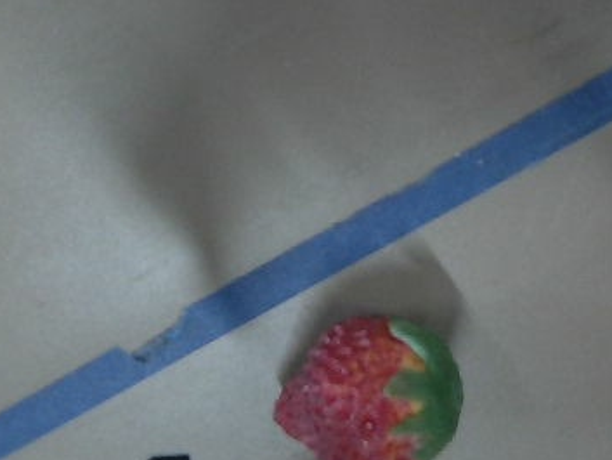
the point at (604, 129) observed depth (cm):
15.2
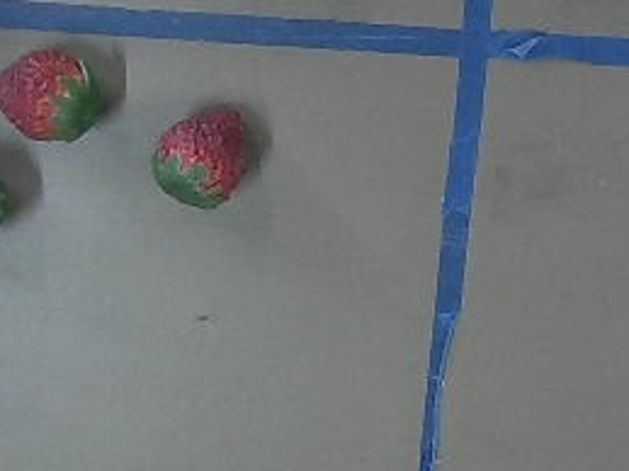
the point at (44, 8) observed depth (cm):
40.0
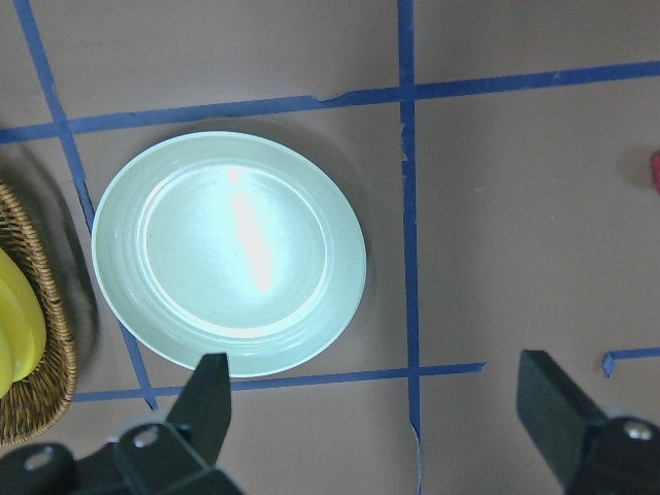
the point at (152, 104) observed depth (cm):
32.5
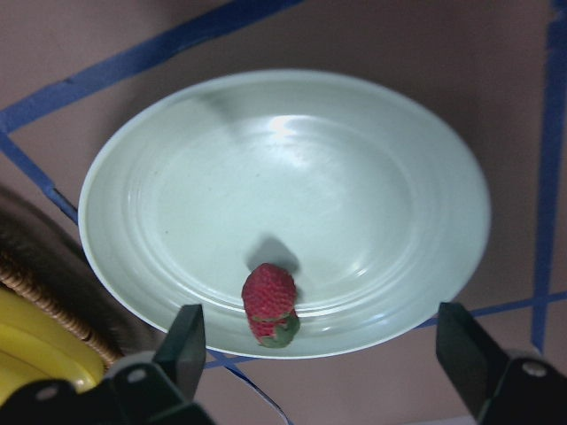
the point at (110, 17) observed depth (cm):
15.1
